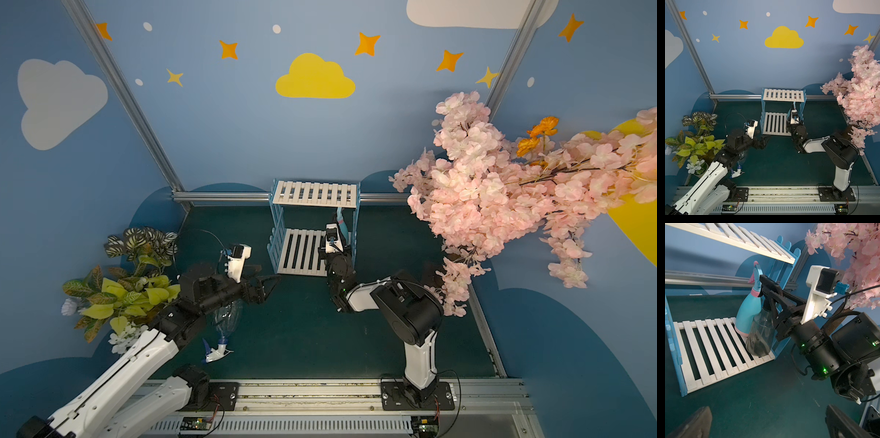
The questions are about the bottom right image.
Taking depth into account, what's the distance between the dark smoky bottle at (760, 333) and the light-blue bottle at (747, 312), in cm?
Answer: 8.2 cm
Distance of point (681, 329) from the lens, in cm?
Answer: 34.8 cm
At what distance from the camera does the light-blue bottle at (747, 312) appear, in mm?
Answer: 372 mm
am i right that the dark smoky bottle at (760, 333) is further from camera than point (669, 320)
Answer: Yes
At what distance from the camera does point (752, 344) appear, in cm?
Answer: 35.9 cm
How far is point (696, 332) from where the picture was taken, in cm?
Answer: 36.3 cm
